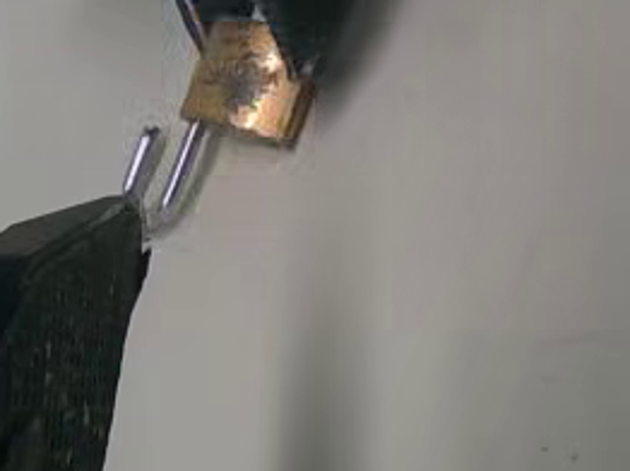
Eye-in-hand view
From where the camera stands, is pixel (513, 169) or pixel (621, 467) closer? pixel (621, 467)
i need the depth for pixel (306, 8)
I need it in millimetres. 164
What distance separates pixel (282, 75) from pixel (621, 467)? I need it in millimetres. 96
